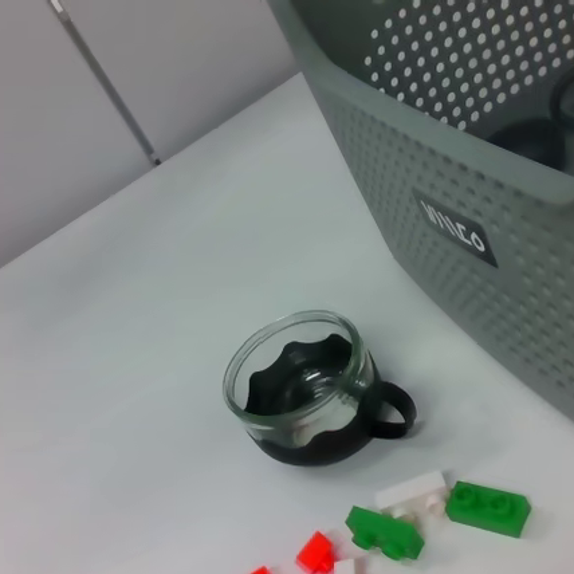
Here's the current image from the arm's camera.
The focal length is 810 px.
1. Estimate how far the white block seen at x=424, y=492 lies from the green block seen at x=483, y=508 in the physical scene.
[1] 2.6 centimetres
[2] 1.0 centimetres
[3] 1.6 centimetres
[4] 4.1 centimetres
[1]
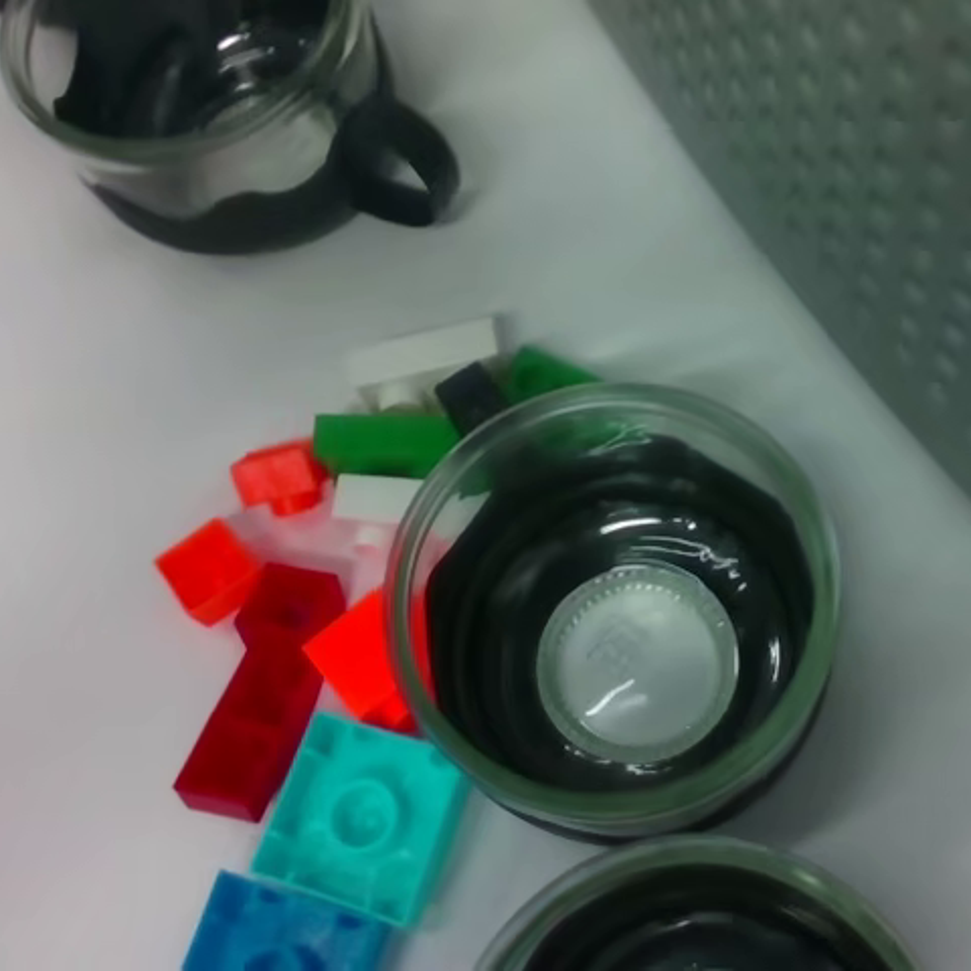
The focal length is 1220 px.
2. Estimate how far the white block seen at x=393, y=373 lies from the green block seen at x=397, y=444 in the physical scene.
1.7 centimetres
